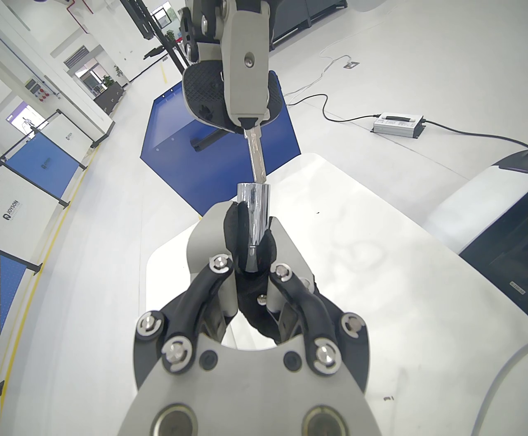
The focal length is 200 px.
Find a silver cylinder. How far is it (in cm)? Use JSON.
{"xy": [253, 194], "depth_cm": 11.2}
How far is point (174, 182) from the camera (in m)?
0.583
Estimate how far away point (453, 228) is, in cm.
53.5
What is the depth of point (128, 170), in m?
2.963
